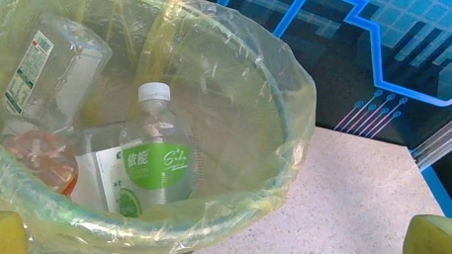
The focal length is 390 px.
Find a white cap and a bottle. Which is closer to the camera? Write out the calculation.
White cap: pixel (150, 90), depth: about 38.2 cm
Bottle: pixel (156, 177), depth: about 33.5 cm
Depths: 33.5 < 38.2
Answer: bottle
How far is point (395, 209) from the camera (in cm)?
76.2
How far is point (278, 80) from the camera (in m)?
0.36
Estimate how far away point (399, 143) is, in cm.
93.5
